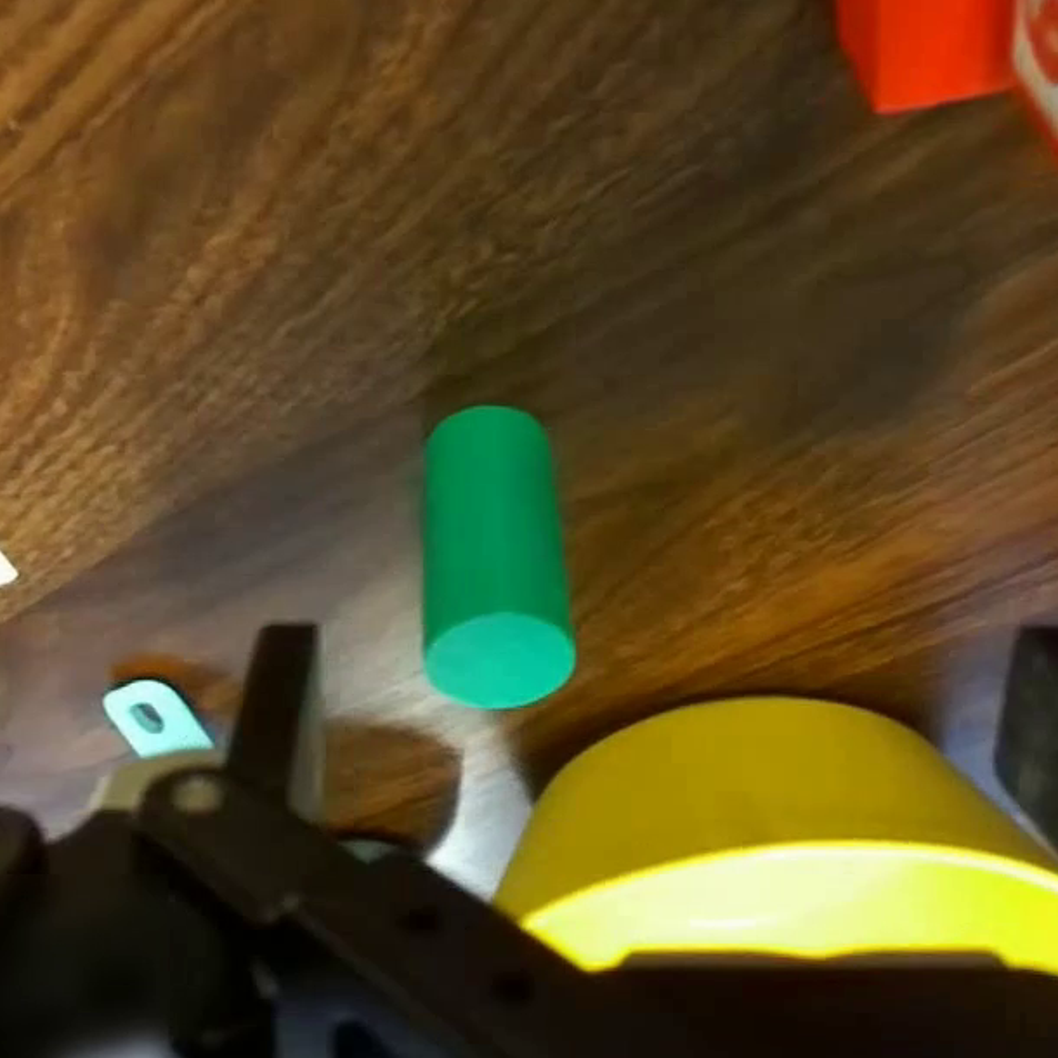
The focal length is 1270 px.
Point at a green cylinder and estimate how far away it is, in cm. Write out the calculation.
Position in the image: (498, 590)
Endpoints: (424, 557), (562, 557)
Span in the image = 562 − 424 = 138 px
Real span ≈ 2.7 cm
Depth = focal length × real span / span in the image = 1270 × 2.7 / 138 = 24.8 cm
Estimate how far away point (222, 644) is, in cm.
32.9
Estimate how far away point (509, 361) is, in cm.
26.3
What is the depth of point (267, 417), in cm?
27.4
